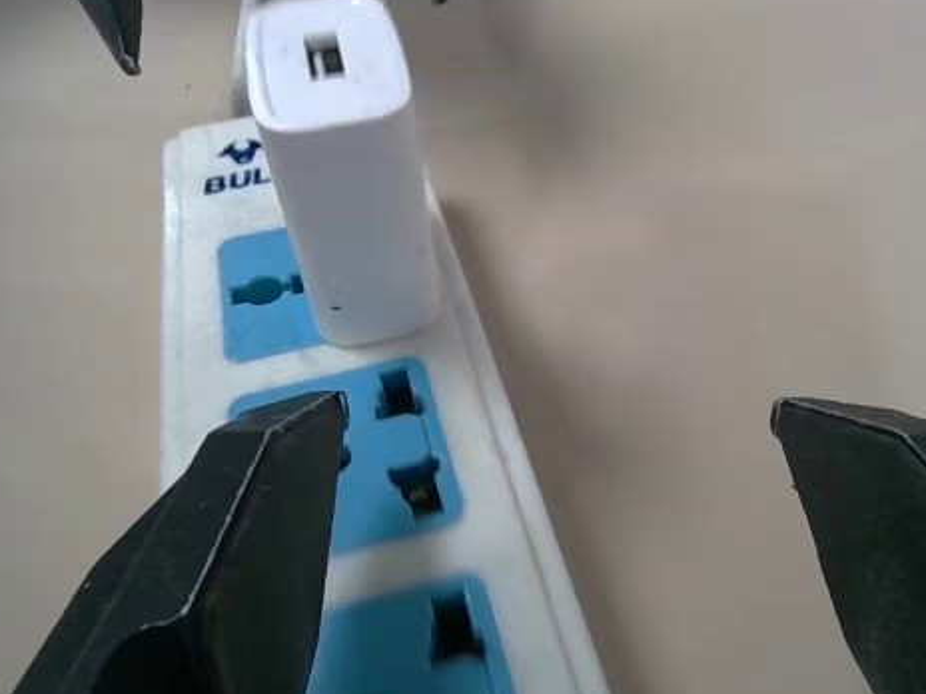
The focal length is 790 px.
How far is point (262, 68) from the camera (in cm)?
12.4
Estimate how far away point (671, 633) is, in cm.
12.2
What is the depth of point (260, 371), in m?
0.143
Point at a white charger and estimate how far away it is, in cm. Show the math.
Location: (340, 160)
Edges: (271, 179), (419, 156)
Apparent size = √((419 - 271)² + (179 - 156)²) = 150 px
Actual size ≈ 2.3 cm
Distance = focal length × actual size / apparent size = 790 × 2.3 / 150 = 12.1 cm
